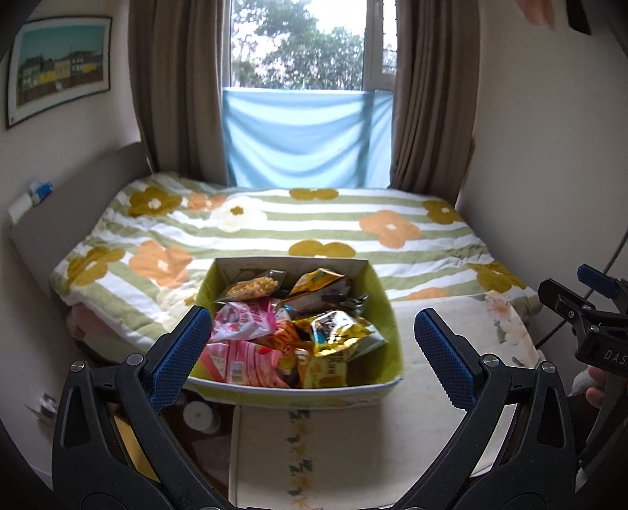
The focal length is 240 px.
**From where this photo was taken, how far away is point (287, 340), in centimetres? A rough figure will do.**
It's roughly 36 centimetres from the lens.

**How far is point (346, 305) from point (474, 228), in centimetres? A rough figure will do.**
Somewhere around 123 centimetres.

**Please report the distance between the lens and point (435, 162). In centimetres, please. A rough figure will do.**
Maybe 136 centimetres.

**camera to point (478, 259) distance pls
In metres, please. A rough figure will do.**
0.92 metres.

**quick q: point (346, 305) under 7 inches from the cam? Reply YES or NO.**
NO

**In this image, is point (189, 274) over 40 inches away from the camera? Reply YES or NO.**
NO

